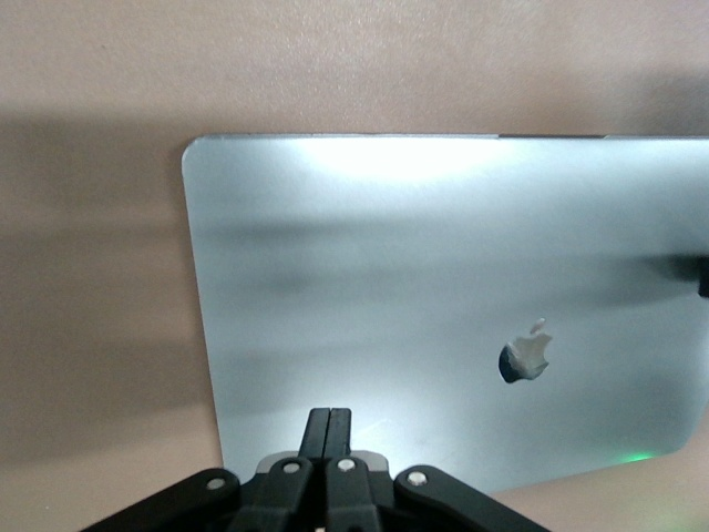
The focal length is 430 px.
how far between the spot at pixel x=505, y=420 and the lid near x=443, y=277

roughly 110mm

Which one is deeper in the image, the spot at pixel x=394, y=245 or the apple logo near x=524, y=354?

the apple logo near x=524, y=354

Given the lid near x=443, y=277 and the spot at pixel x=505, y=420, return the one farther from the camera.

the spot at pixel x=505, y=420

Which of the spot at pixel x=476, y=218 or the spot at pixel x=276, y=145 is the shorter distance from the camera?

the spot at pixel x=276, y=145

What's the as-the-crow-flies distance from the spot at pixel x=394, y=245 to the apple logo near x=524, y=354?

roughly 106mm

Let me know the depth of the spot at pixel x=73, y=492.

roughly 200mm

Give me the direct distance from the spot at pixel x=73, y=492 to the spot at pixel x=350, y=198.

roughly 188mm

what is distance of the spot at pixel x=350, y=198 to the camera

roughly 178mm

